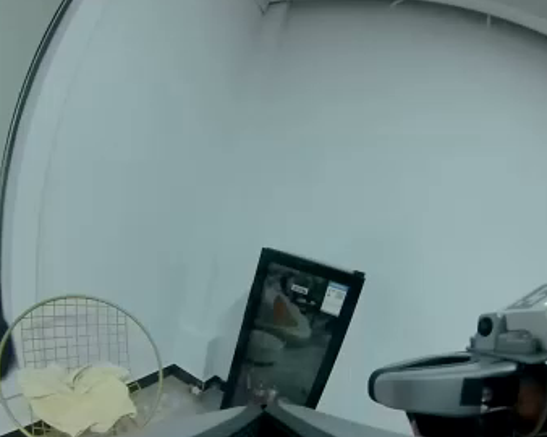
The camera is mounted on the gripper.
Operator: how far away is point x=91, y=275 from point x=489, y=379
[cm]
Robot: 122.6 cm
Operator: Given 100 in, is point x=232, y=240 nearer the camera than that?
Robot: Yes
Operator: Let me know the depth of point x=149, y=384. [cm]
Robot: 117.0 cm
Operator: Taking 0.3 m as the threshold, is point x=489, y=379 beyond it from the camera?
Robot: No
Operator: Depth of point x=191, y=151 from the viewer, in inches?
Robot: 53.2 in
